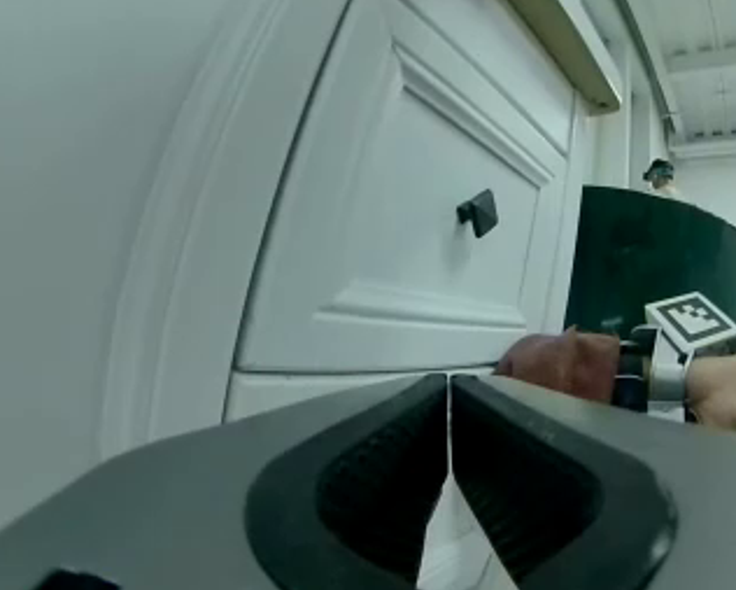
Query: Depth estimate for point (471, 290), please.
Result: approx. 10.0 in
Query: Depth estimate for point (620, 169), please.
Result: approx. 70.6 in
Query: Depth estimate for point (245, 61), please.
Result: approx. 5.0 in
Query: Depth estimate for point (697, 241), please.
Result: approx. 15.0 in
